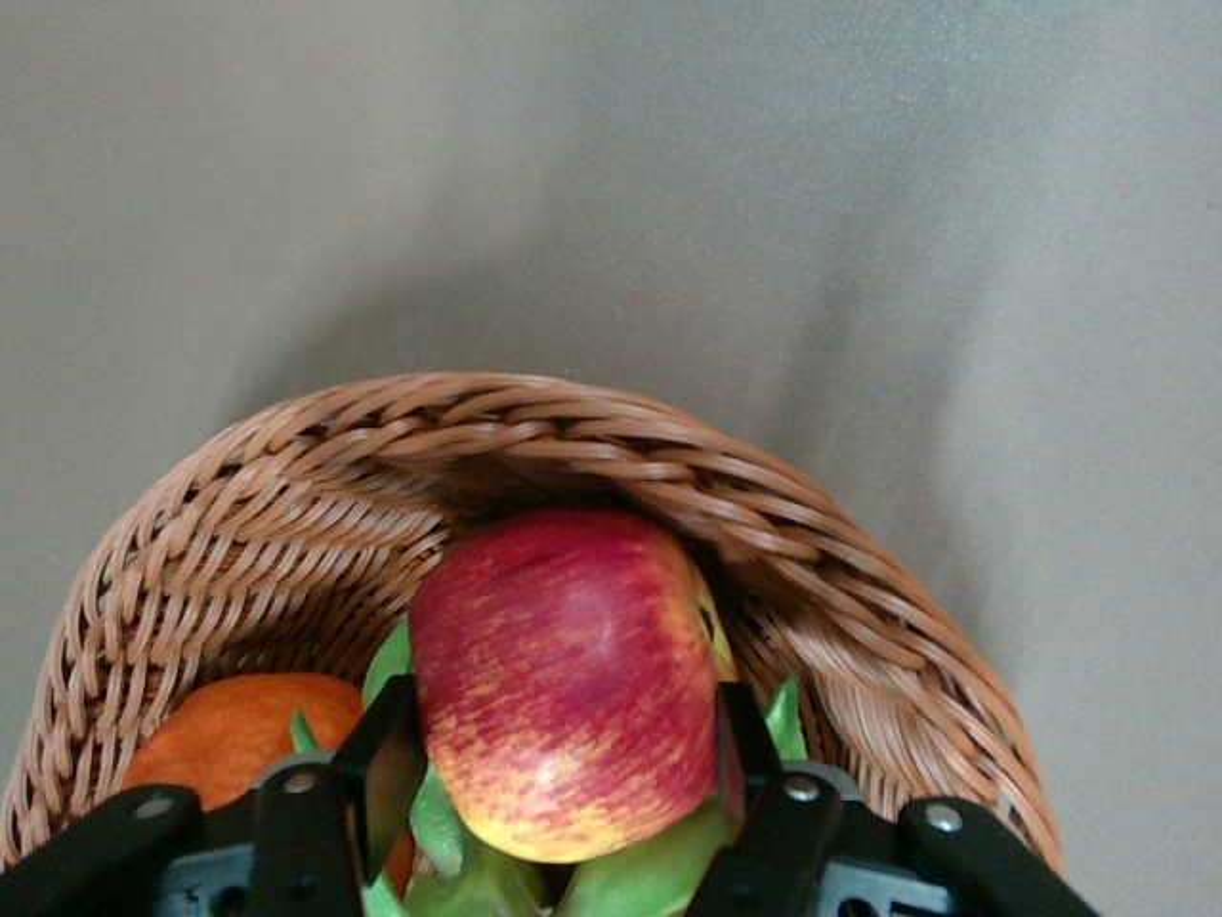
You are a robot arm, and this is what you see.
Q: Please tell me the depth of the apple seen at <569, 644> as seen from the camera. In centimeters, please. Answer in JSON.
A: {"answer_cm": 13.3}
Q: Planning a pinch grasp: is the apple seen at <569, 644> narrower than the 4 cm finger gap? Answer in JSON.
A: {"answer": false}
